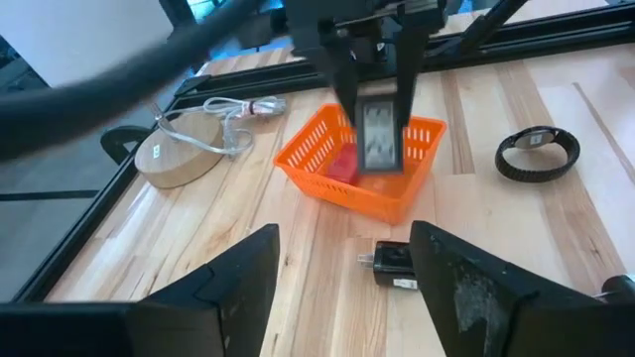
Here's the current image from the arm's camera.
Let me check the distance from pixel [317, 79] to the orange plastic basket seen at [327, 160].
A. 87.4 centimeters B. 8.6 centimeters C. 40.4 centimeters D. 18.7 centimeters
D. 18.7 centimeters
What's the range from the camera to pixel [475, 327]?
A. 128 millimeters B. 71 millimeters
B. 71 millimeters
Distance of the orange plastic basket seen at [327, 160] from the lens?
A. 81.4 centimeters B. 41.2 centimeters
B. 41.2 centimeters
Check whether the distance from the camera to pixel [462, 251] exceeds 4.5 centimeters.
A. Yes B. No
A. Yes
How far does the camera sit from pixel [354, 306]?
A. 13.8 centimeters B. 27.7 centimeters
B. 27.7 centimeters
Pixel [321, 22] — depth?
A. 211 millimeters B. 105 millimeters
A. 211 millimeters
